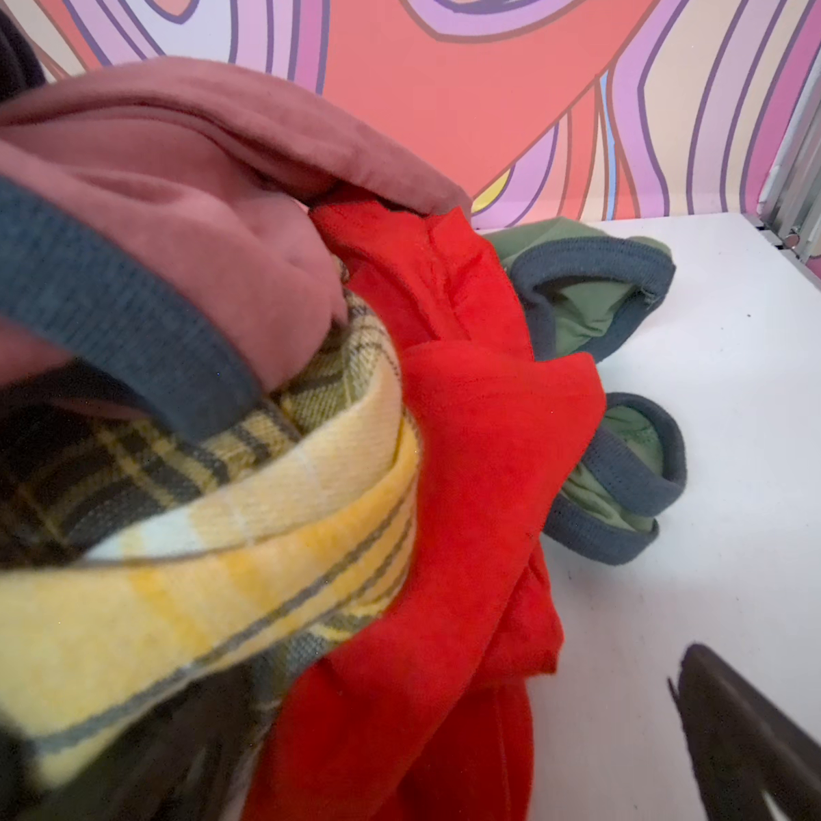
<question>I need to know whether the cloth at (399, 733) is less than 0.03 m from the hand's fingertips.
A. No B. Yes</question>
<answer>B</answer>
